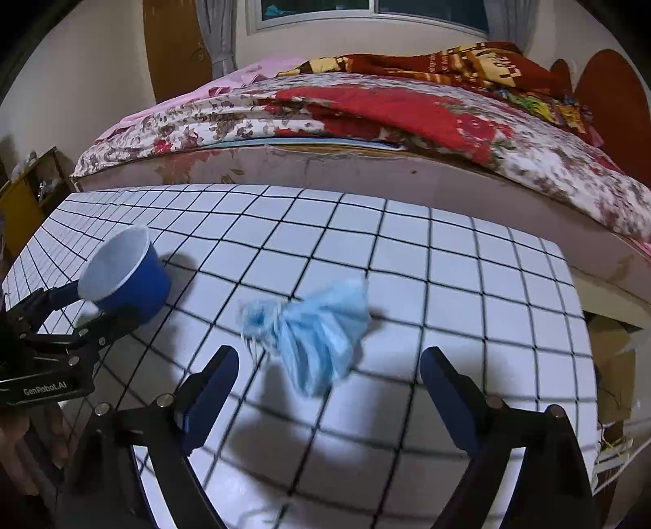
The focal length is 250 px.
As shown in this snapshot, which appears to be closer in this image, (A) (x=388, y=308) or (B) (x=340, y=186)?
(A) (x=388, y=308)

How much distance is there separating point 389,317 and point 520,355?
0.325ft

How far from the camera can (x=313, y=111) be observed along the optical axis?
0.26 m

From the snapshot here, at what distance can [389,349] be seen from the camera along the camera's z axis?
0.14m

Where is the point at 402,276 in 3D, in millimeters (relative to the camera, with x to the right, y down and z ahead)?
(54, -3, 177)

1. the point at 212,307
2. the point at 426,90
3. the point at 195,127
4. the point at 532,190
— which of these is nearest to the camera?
the point at 212,307

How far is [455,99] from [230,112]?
15.20 inches

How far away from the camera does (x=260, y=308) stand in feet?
0.45

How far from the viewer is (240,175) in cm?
33.7

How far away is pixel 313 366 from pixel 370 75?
34.04 inches

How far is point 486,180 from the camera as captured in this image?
0.23 meters

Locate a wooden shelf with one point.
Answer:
(29, 195)

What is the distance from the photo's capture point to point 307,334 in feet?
0.41

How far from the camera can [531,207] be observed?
22.8cm

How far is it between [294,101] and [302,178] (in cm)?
10.7

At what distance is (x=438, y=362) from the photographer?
9.0 centimetres

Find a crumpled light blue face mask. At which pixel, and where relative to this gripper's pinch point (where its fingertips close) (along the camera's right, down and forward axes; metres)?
(313, 326), offset (-0.008, -0.013, -0.004)

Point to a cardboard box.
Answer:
[614, 358]

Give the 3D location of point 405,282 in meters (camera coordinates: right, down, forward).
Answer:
(0.056, 0.002, 0.173)

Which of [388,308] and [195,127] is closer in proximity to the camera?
[388,308]
